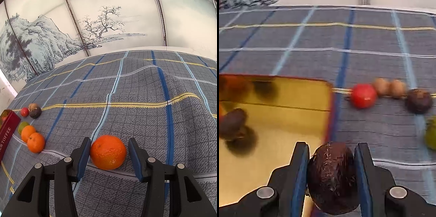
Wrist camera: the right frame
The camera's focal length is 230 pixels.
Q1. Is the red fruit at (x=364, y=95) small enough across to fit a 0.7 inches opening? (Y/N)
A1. N

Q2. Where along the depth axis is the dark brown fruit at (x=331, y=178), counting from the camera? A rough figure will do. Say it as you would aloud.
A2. four inches

